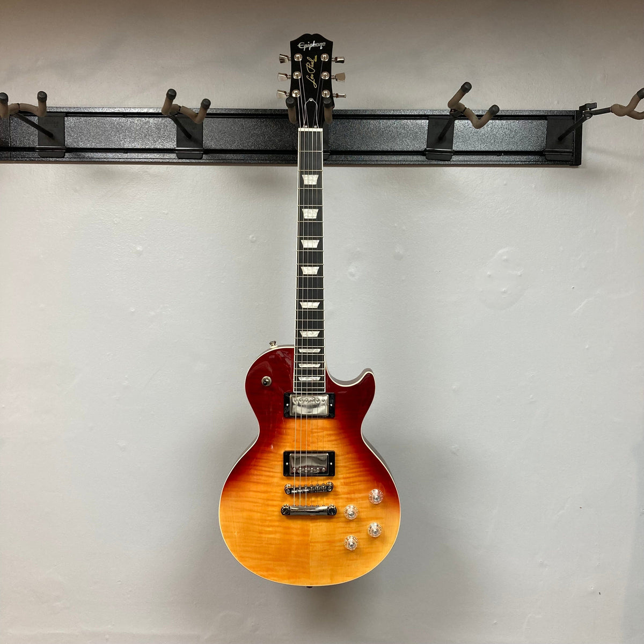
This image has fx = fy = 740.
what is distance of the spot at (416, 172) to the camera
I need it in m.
1.48 metres
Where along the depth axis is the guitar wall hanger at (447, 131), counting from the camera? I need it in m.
1.43 metres
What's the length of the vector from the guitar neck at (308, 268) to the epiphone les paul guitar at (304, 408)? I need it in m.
0.24 metres
